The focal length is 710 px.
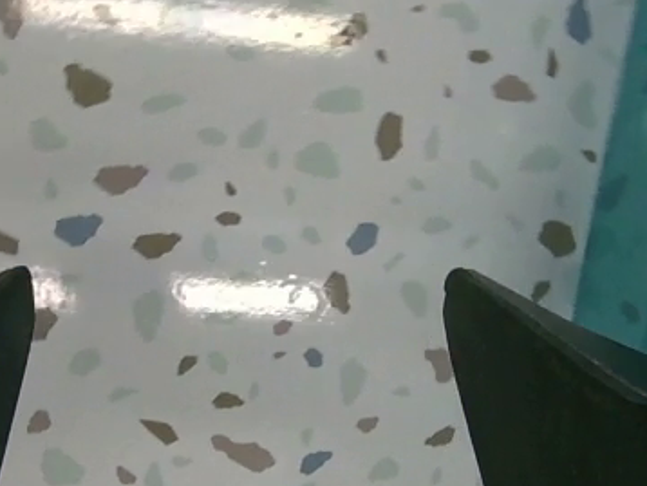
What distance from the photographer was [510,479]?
0.395ft

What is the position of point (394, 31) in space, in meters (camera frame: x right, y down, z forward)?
(0.030, -0.089, 0.301)

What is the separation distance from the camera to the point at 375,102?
304 mm

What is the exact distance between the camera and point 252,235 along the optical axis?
11.75 inches

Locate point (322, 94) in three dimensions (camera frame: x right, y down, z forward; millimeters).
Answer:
(-1, -62, 296)

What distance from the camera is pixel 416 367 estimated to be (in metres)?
0.34

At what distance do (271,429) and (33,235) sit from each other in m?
0.13

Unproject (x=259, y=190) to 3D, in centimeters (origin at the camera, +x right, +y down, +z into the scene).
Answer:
(-2.7, -2.2, 29.6)

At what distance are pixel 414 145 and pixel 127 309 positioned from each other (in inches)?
5.55

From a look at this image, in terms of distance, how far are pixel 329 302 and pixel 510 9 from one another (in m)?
0.15

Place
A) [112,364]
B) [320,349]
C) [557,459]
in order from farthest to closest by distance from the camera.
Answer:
[320,349]
[112,364]
[557,459]

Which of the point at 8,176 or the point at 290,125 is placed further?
the point at 290,125

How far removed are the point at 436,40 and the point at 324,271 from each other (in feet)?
0.36

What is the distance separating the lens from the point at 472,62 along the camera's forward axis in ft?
1.03

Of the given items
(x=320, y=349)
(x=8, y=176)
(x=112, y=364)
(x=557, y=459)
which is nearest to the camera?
(x=557, y=459)

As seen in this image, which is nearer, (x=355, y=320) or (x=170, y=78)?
(x=170, y=78)

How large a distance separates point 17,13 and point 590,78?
0.818ft

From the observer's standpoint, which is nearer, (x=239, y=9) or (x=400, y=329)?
(x=239, y=9)

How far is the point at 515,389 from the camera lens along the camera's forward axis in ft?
0.38

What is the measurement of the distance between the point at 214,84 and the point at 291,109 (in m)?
0.03

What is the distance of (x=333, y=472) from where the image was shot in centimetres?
33.2

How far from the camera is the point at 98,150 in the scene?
27.2cm

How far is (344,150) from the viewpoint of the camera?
30.4 centimetres
